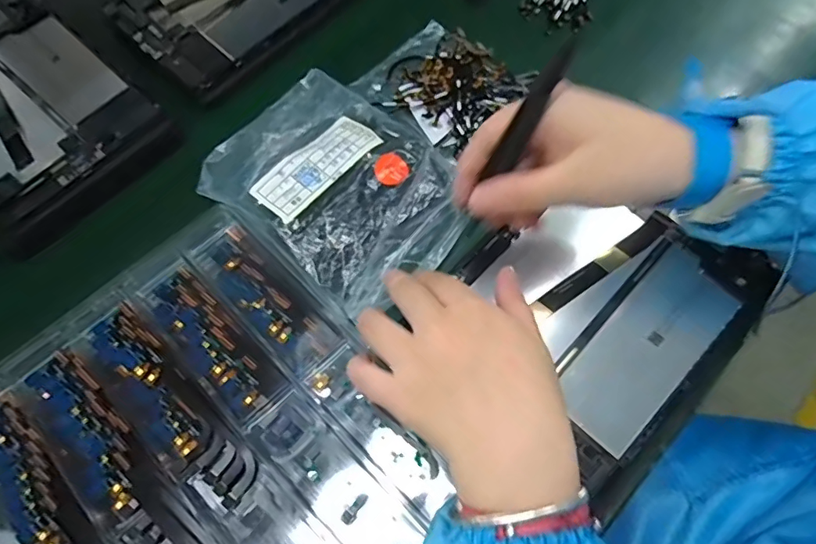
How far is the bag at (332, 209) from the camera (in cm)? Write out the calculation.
Edge pixels: (257, 117), (437, 267)
Physical span ~ 16.7 cm
Span in the image = sqrt((437 - 257)**2 + (267 - 117)**2) = 234 px
Focal length ~ 500 px
Depth = focal length * physical span / span in the image = 500 * 16.7 / 234 = 35.7 cm
